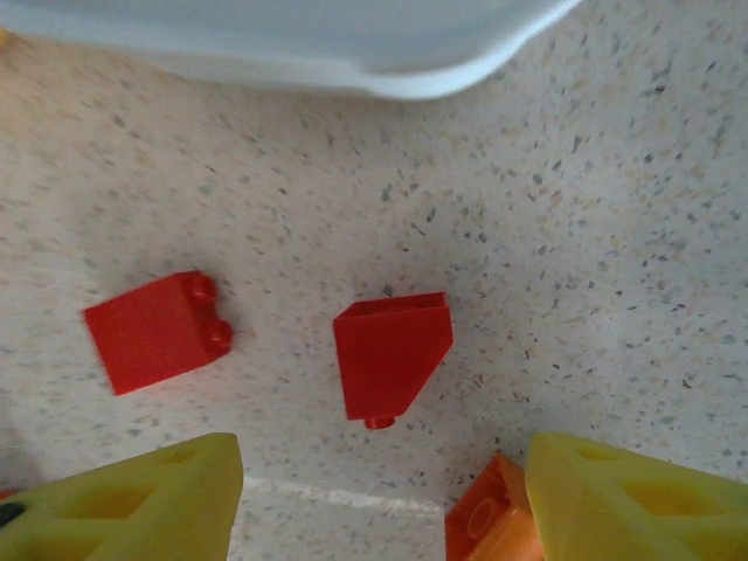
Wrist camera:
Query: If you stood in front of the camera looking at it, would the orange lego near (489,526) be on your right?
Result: no
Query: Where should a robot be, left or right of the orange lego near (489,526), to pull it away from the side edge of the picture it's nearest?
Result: left
